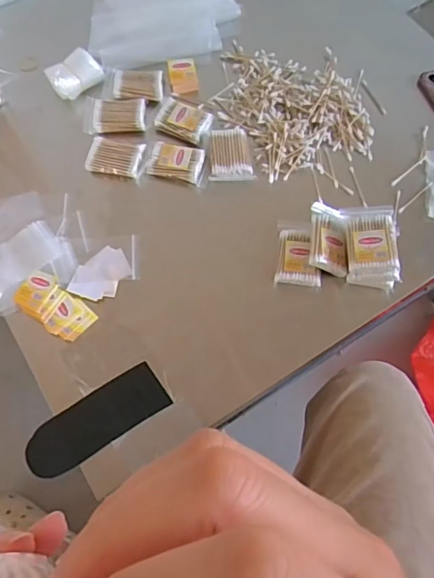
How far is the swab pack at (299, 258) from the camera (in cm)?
65.1
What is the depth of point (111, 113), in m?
0.737
